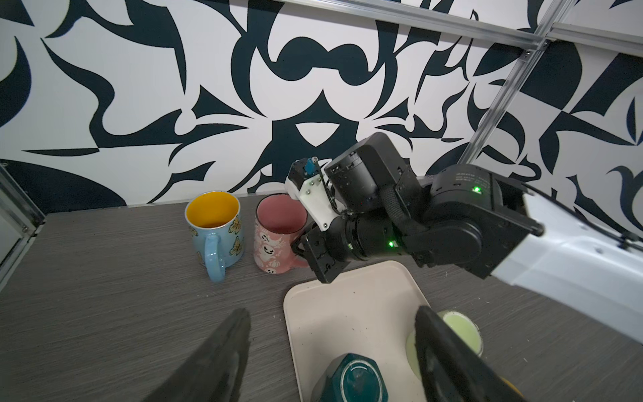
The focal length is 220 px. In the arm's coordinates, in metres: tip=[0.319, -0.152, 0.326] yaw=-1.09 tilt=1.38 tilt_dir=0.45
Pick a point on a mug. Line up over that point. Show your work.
Mug: pixel (213, 212)
Going straight down, the gripper lands: below the image
Gap right in the image ≈ -0.176 m
Gap up in the image ≈ 0.266 m
Image right, in the arm's axes = (cos(yaw), sin(yaw)) = (cos(-1.09), sin(-1.09)) = (0.462, -0.887)
Image up, in the arm's axes = (-sin(yaw), cos(yaw)) = (0.887, 0.462)
Move = gap right · image right + gap up · image up = -0.176 · (0.462, -0.887) + 0.266 · (0.887, 0.462) = (0.155, 0.279) m
New position = tip + move = (0.319, -0.152) + (0.155, 0.279) = (0.474, 0.127) m
Length of the move = √(0.155² + 0.279²) = 0.319 m
Lined up before moving (within 0.02 m)? 0.319 ≥ 0.02, so no
